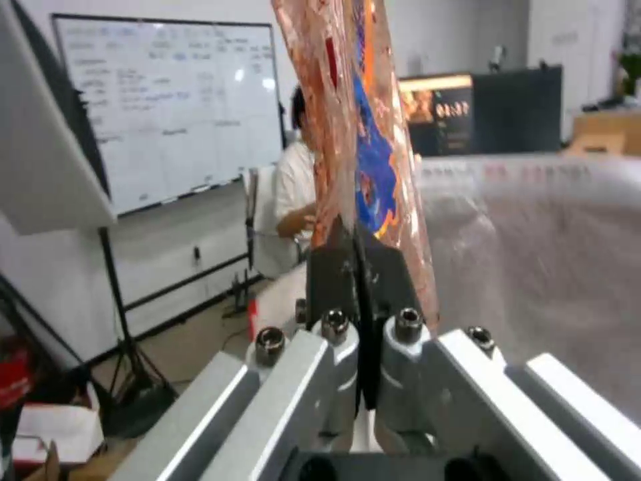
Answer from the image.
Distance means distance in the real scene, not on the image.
If I drew a straight line from the spot at pixel (33, 417) to the spot at pixel (17, 103), how long would it be? 0.95 meters
If I drew a straight line from the spot at pixel (523, 260) to the spot at pixel (159, 180), how long would it be? 2.63 meters
If I drew a straight line from the spot at pixel (268, 181) to the spot at pixel (161, 270), how long would it be? 1.23 meters
